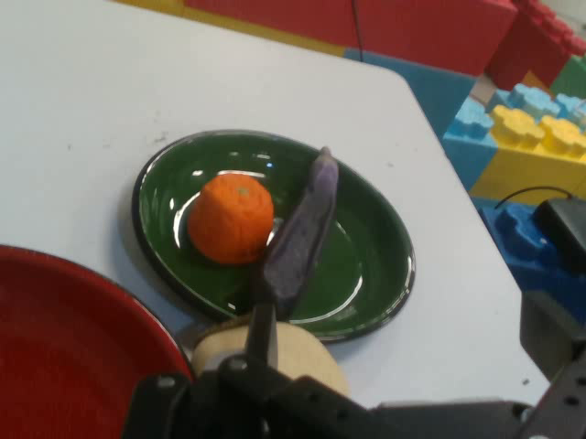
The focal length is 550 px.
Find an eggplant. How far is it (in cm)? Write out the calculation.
Pixel: (294, 251)
Endpoints: (283, 223), (322, 244)
Apparent size = √((322 − 283)² + (244 − 223)²) = 44 px
Real size ≈ 3.3 cm
Distance = focal length × real size / apparent size = 550 × 3.3 / 44 = 41.2 cm
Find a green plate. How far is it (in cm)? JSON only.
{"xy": [361, 283], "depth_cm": 44.4}
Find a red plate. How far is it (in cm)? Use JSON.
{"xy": [80, 340], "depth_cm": 32.1}
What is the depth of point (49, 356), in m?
0.316
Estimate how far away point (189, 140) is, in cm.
46.0
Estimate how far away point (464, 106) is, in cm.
130.2
